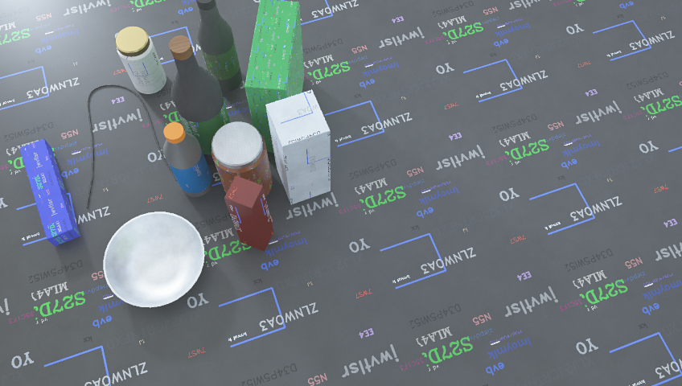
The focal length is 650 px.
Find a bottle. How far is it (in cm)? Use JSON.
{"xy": [197, 96], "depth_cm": 98.7}
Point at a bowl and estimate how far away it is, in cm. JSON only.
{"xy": [154, 259], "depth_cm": 109.4}
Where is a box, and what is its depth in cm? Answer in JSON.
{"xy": [301, 145], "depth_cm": 96.5}
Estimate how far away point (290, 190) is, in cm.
109.1
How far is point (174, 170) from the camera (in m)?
1.063
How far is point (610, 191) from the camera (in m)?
1.160
